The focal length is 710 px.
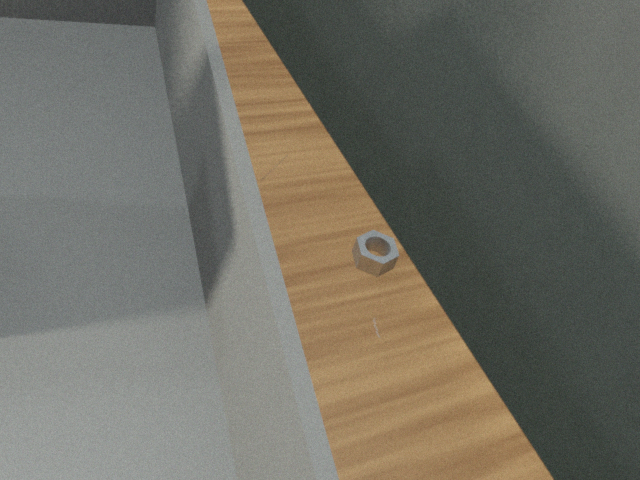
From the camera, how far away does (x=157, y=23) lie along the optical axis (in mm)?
358

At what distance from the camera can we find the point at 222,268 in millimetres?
223

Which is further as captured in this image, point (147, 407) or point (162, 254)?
point (162, 254)

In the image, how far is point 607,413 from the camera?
1.465ft

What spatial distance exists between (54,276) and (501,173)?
1.105 ft

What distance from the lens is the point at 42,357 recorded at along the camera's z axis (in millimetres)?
226

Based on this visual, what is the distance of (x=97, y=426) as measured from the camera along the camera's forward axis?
0.215 meters

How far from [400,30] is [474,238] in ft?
0.592

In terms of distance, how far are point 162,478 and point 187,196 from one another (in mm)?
116

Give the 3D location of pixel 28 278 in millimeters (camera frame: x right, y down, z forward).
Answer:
(-100, 13, 246)

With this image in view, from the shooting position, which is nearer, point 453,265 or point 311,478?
point 311,478

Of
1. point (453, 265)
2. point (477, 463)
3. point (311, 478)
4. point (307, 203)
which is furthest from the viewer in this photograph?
point (453, 265)

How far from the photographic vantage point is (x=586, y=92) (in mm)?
420

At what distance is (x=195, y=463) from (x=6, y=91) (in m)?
0.189

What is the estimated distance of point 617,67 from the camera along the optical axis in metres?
0.398

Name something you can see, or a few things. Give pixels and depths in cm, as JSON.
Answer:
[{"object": "nut", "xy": [378, 246], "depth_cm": 29.4}]

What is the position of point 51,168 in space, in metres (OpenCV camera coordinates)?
(-0.106, -0.028, 0.284)

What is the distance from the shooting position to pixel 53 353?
228mm
